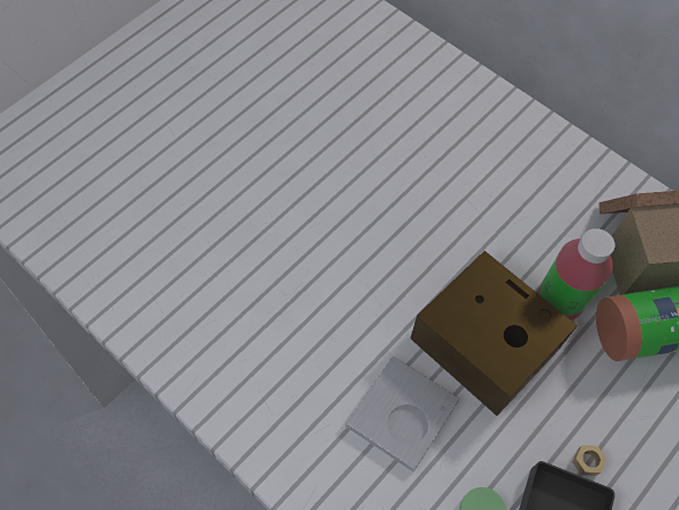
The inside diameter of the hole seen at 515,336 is 2.3 centimeters.
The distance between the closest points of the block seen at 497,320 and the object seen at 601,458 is 7.6 centimeters.
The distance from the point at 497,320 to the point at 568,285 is 7.8 centimeters.
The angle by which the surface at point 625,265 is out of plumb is 0°.
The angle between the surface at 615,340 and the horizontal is 90°.
